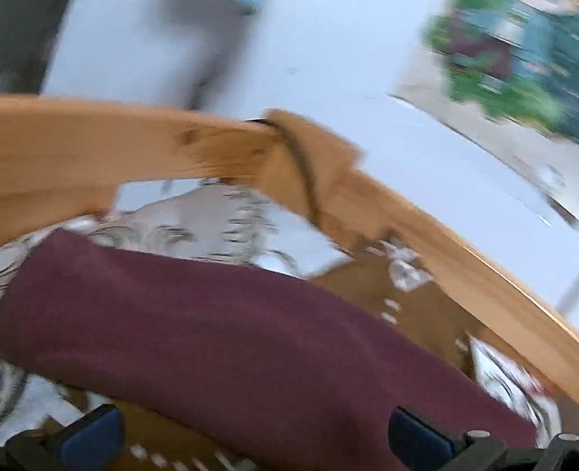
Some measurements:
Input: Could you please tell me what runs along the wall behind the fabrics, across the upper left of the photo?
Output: A wooden rail or beam
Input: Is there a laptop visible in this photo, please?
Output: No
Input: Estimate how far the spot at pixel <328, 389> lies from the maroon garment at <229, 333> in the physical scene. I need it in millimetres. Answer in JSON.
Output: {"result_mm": 51}
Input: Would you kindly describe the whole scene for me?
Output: A dark maroon piece of fabric lies across a brown, white and black patterned cloth, with a wooden frame and a pale wall behind. Something colorful, with green and blue areas, is on the wall at the upper right. Two dark gripper tips show at the bottom edge, and much of the view is blurry.
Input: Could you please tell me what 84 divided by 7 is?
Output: 12
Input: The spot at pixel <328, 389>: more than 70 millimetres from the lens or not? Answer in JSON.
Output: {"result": true}
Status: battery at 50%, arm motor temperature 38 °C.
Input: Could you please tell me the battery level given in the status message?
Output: The battery level is 50%.
